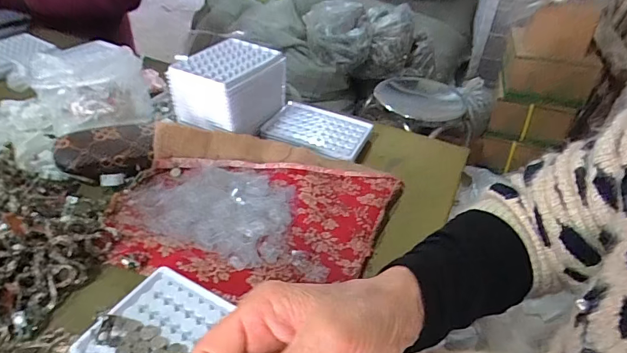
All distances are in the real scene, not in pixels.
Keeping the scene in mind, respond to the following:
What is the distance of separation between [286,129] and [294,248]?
20.2 centimetres

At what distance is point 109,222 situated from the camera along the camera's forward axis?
0.41 m

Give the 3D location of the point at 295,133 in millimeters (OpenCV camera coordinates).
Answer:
(-24, -57, 549)

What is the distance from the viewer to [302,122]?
58.1 centimetres

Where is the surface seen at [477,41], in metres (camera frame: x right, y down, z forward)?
(0.991, -0.817, 2.487)

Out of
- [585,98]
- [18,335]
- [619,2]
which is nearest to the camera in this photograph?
[18,335]

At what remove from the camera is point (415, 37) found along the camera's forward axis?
169.8 cm

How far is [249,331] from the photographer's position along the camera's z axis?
0.679 ft

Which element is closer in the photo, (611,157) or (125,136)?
(611,157)

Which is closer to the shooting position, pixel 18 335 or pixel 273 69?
pixel 18 335

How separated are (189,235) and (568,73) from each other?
167.5 centimetres

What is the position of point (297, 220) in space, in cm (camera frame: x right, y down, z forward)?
(-1.7, 4.7, 43.0)

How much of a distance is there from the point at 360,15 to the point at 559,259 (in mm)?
1457

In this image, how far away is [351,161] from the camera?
1.672 feet

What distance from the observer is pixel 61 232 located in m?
0.36

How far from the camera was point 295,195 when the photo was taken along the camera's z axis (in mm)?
451

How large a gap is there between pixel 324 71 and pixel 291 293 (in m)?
1.48

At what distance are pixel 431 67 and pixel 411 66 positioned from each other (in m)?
0.19

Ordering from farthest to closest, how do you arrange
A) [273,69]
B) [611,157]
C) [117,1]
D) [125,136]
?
[117,1], [273,69], [125,136], [611,157]

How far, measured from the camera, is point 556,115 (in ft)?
5.41

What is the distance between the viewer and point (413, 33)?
1.70 m

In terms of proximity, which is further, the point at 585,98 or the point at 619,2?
the point at 619,2

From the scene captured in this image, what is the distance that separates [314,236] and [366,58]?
1328mm
